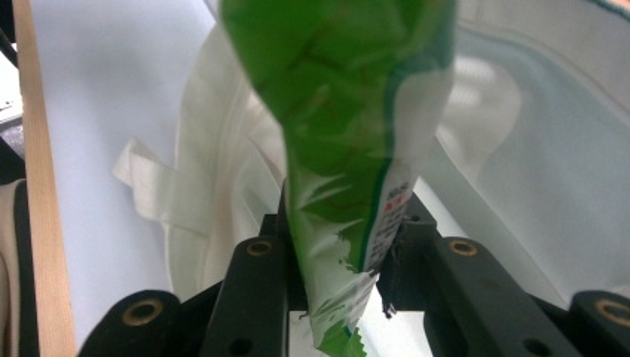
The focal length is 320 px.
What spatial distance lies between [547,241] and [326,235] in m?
0.17

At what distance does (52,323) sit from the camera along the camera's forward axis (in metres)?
0.20

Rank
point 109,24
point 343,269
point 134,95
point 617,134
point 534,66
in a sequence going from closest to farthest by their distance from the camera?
point 343,269, point 617,134, point 534,66, point 134,95, point 109,24

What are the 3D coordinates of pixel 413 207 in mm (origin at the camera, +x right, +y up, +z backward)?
(27, -8, -87)

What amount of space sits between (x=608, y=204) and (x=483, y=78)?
0.08m

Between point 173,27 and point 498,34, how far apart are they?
0.920 feet

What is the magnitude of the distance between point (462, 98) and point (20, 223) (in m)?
0.40

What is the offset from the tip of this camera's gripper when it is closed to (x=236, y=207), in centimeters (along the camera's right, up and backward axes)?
(-4.9, -0.9, -5.8)

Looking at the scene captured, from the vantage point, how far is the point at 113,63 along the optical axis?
0.947ft

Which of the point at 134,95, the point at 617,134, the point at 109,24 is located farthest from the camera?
the point at 109,24

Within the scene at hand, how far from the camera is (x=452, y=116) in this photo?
0.18 meters

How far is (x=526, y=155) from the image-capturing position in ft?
0.55

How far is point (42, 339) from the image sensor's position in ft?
0.64

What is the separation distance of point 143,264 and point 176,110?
0.405 ft

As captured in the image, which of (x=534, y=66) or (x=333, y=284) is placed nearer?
(x=333, y=284)

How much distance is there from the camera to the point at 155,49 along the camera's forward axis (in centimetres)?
29.5

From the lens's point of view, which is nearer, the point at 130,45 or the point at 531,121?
the point at 531,121

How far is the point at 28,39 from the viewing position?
0.994ft

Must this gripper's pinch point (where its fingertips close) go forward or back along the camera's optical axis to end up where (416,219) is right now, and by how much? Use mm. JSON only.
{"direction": "back", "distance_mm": 31}

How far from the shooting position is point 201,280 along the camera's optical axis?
0.508ft

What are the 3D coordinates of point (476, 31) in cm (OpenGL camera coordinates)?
(8.1, 7.3, -16.1)

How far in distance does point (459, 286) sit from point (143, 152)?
0.25 m

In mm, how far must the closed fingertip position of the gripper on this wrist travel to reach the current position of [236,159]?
93

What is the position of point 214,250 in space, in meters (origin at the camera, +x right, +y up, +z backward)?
(-0.051, -0.037, -0.166)

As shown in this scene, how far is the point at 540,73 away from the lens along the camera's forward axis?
0.15m

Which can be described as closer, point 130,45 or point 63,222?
point 63,222

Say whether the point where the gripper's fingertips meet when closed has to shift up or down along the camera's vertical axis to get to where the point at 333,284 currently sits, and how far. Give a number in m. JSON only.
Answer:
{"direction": "down", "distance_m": 0.019}
